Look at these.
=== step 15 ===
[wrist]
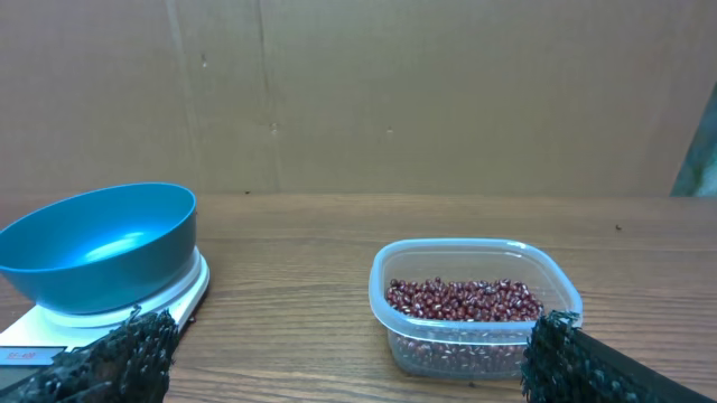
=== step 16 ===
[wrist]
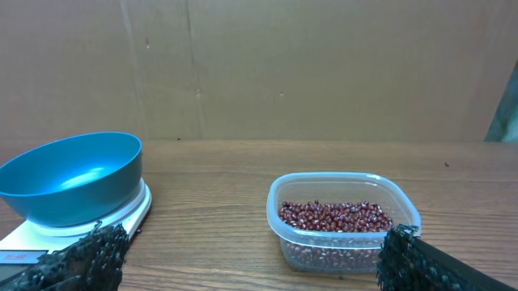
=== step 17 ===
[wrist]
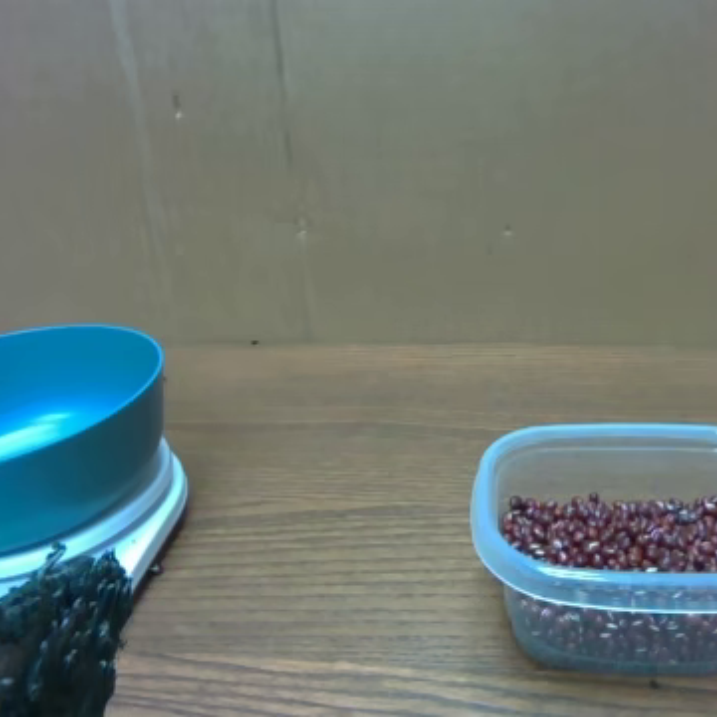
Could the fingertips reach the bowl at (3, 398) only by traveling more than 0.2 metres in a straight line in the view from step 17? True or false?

True.

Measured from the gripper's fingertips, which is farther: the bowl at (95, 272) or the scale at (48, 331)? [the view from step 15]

The scale.

